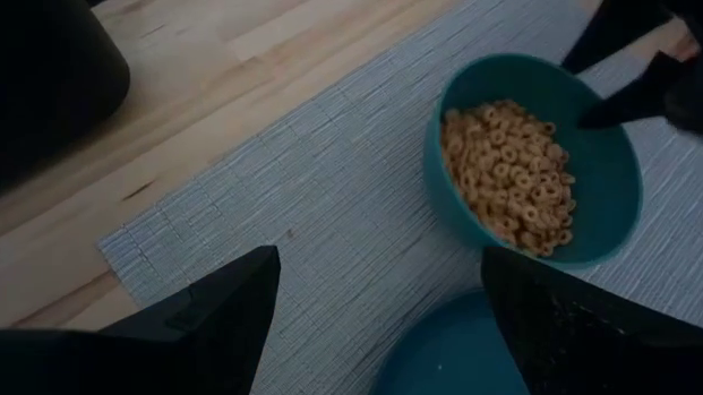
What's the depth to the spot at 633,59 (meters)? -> 0.384
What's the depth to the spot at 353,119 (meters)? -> 0.293
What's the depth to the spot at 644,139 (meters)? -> 0.351
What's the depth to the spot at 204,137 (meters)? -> 0.265
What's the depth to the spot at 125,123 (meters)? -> 0.257
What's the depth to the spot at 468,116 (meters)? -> 0.265
